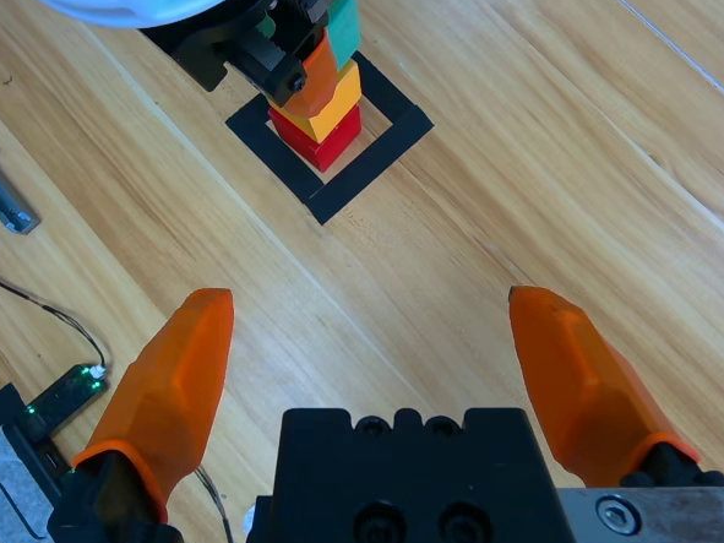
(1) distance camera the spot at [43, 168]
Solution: I'd estimate 13.2 inches.
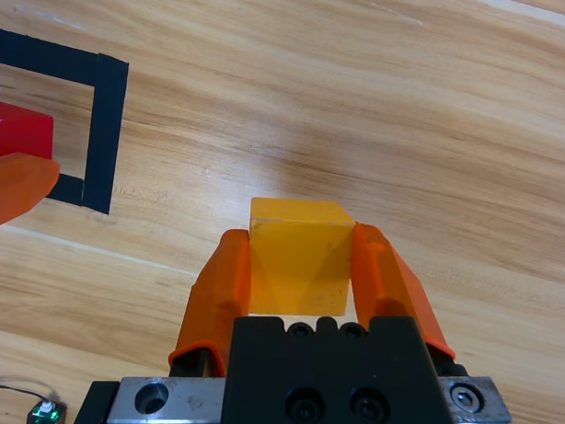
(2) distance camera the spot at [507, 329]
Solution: I'd estimate 10.3 inches.
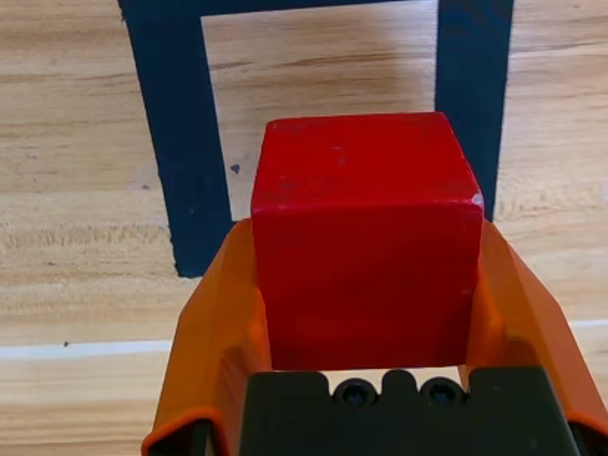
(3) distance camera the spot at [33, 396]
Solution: I'd estimate 8.9 inches.
